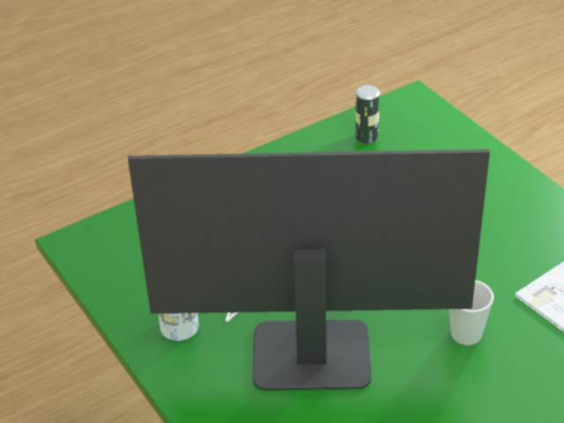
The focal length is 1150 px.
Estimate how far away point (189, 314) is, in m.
2.18
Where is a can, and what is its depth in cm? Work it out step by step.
Location: (367, 115)
Opposite edges: (366, 144), (368, 85)
Size in the image = √((368 − 366)² + (144 − 85)²) = 59 px
Actual size ≈ 13.9 cm
Distance = focal length × actual size / size in the image = 1150 × 13.9 / 59 = 270.9 cm
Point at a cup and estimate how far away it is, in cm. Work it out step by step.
Location: (474, 319)
Opposite edges: (459, 342), (478, 281)
Size in the image = √((478 − 459)² + (342 − 281)²) = 64 px
Actual size ≈ 12.1 cm
Distance = focal length × actual size / size in the image = 1150 × 12.1 / 64 = 217.4 cm
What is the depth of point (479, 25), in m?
4.43
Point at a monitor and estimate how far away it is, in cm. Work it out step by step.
Location: (310, 246)
Opposite edges: (145, 274), (476, 268)
Size in the image = √((476 − 145)² + (274 − 268)²) = 331 px
Actual size ≈ 58.3 cm
Distance = focal length × actual size / size in the image = 1150 × 58.3 / 331 = 202.6 cm
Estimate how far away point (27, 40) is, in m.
4.45
